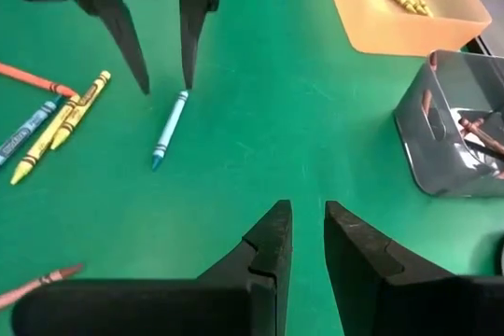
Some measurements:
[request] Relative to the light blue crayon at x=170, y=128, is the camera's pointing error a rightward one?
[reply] yes
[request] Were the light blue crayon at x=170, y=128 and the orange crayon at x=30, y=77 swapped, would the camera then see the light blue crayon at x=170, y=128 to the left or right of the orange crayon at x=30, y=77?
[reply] left
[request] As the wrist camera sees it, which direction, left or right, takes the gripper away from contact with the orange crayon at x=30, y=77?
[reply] right
